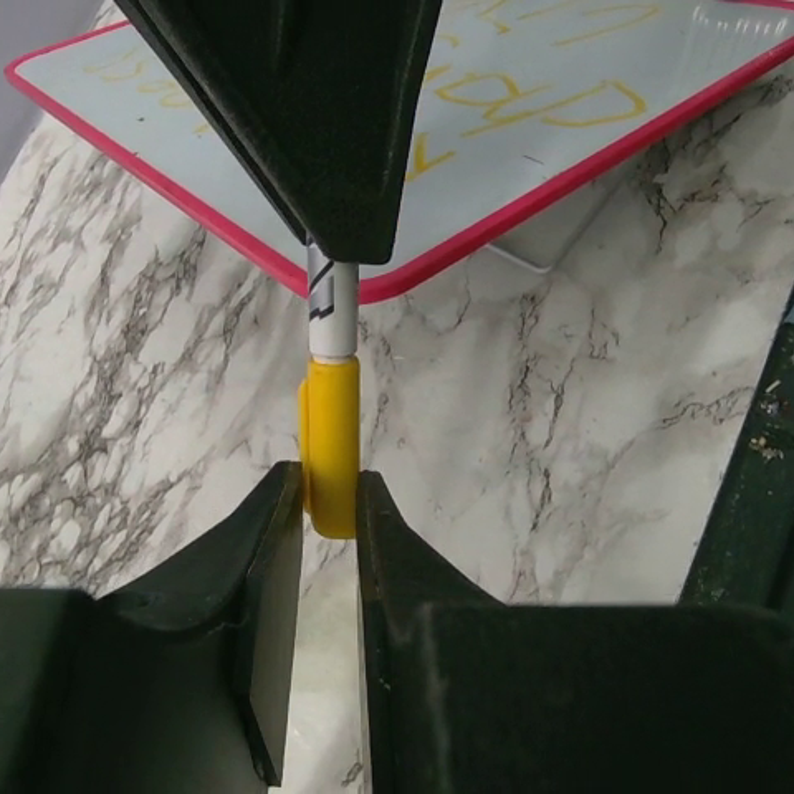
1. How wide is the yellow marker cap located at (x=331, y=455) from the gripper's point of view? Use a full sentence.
In reality, the yellow marker cap located at (x=331, y=455) is 0.5 in wide.
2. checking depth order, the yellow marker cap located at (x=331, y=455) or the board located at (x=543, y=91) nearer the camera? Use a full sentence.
Between the board located at (x=543, y=91) and the yellow marker cap located at (x=331, y=455), the nearer to the camera turns out to be the yellow marker cap.
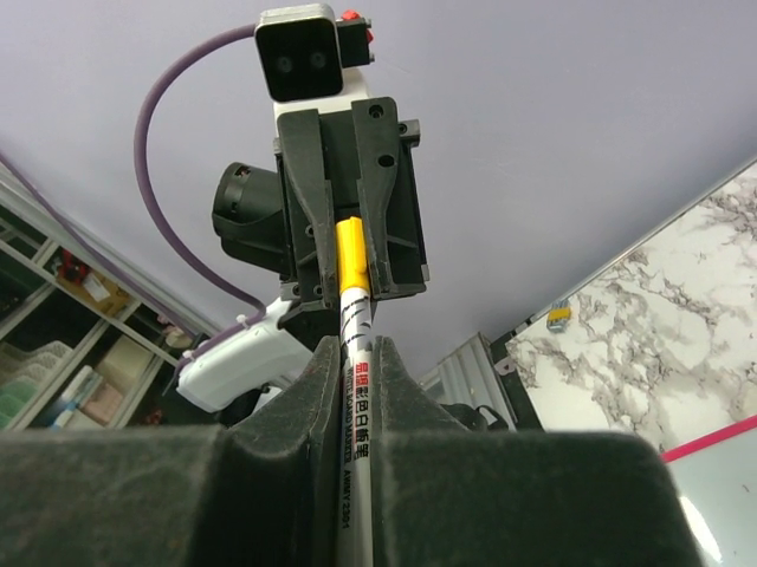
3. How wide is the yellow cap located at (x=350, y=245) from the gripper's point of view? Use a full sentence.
In reality, the yellow cap located at (x=350, y=245) is 0.4 in wide.
